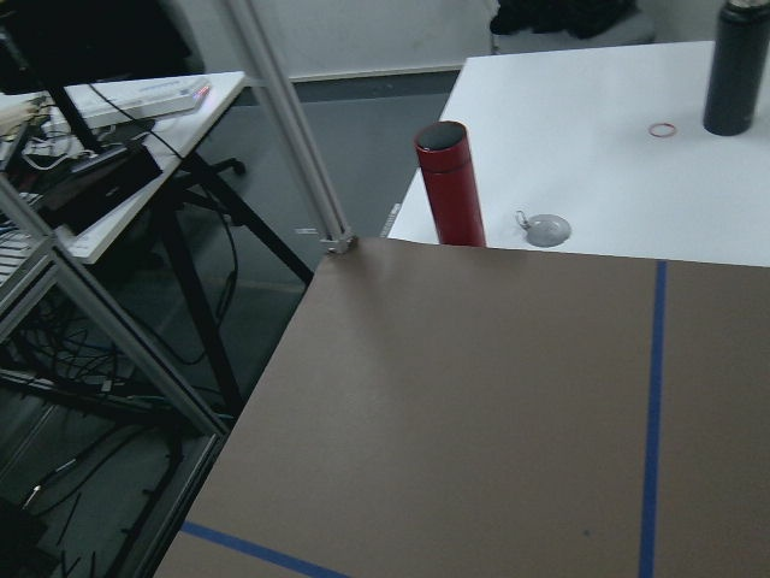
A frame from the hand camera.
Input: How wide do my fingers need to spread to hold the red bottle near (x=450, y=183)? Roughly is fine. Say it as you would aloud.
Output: six centimetres
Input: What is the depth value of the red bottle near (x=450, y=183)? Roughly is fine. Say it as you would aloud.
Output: sixty-five centimetres
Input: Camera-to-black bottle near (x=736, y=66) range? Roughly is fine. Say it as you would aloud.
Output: seventy-two centimetres
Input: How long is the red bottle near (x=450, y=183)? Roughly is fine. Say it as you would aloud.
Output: sixteen centimetres
